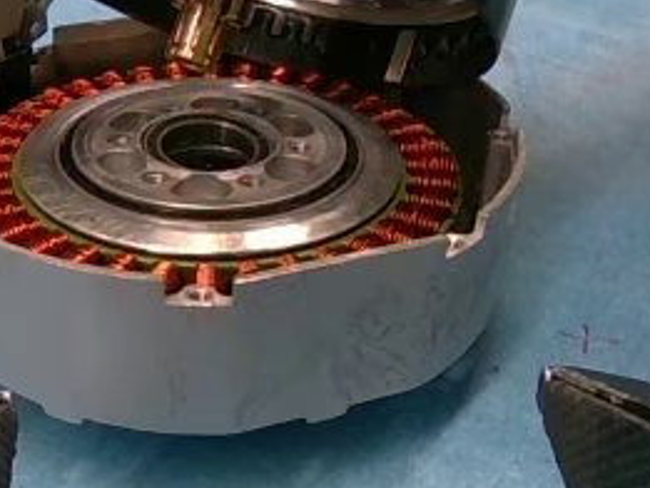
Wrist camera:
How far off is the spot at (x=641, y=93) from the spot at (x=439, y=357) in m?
around 0.136 m
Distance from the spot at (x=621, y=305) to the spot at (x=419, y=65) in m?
around 0.056 m
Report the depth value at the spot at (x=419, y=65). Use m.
around 0.157 m
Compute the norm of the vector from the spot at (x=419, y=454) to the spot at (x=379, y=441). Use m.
around 0.006 m
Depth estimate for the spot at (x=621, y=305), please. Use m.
around 0.177 m
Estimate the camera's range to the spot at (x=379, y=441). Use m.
around 0.144 m
